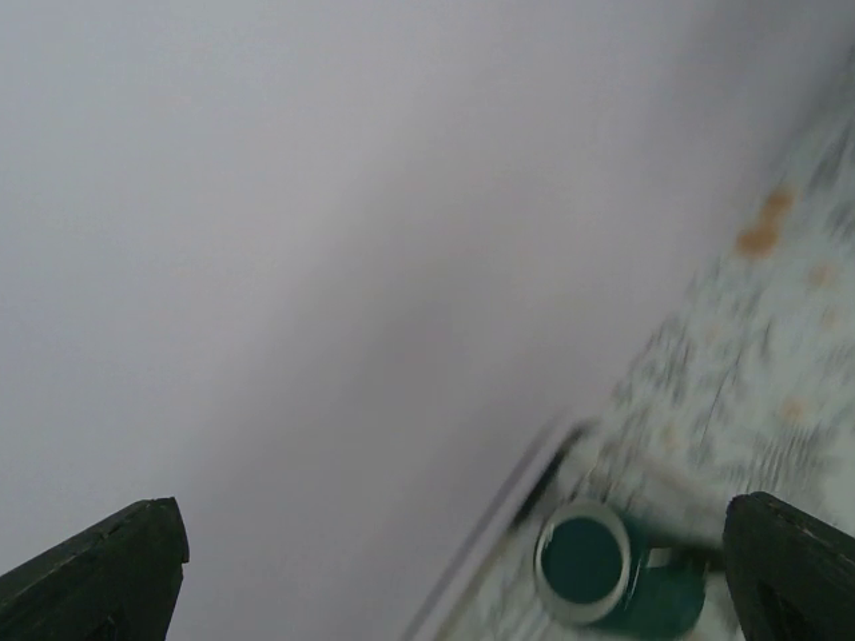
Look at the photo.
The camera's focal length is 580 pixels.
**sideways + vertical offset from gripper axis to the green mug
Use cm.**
Right 10 cm, down 22 cm.

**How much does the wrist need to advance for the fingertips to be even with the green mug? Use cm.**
18 cm.

